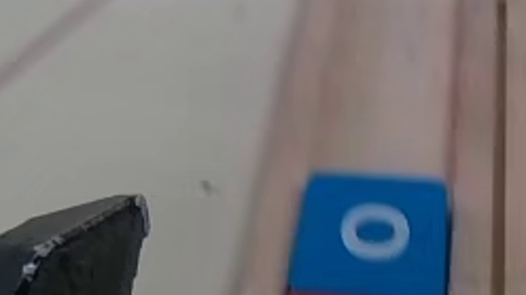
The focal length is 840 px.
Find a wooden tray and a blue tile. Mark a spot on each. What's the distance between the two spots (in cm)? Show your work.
Wooden tray: pixel (410, 77), depth ≈ 20.4 cm
Blue tile: pixel (372, 238), depth ≈ 16.5 cm
Offset across the image ≈ 3.7 cm
Depth offset = 20.4 − 16.5 = 3.9 cm
Distance = √(offset across the image² + depth offset²) = √(3.7² + 3.9²) = 5.4 cm
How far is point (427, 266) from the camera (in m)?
0.160
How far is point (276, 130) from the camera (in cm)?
19.3
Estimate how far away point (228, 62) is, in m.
0.209
